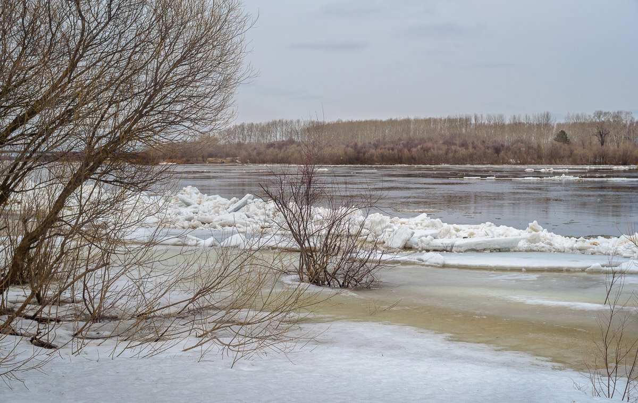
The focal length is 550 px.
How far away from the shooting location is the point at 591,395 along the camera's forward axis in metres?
4.34

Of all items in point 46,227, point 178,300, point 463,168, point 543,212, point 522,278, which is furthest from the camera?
point 463,168

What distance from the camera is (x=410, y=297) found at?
775 cm

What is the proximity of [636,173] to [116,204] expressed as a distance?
48.4 meters

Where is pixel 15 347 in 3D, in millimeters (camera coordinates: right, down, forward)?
(-2550, 1227, 4656)

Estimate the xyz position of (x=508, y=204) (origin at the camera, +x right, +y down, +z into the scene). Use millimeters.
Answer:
(7226, 112, 21172)

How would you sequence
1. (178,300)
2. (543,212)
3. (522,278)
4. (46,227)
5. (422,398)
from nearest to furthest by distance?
(422,398)
(46,227)
(178,300)
(522,278)
(543,212)

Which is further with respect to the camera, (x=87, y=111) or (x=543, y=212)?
(x=543, y=212)

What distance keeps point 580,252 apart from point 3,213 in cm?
1010

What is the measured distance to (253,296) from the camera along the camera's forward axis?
7234mm

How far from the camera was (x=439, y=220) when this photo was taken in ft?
45.3

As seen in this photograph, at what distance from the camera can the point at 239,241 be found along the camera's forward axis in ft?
38.8

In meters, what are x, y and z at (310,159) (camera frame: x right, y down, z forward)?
(-0.12, -0.61, 8.03)

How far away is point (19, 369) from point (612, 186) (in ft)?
105

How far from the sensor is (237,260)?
9250mm

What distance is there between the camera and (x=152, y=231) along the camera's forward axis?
44.5ft

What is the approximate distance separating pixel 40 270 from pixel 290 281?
12.6 feet

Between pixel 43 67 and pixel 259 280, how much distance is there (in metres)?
3.20

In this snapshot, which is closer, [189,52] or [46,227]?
[46,227]

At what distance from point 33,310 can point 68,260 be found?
0.98 m

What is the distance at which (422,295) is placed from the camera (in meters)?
7.87

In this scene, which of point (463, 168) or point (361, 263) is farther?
point (463, 168)

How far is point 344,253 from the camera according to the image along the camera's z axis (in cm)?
838
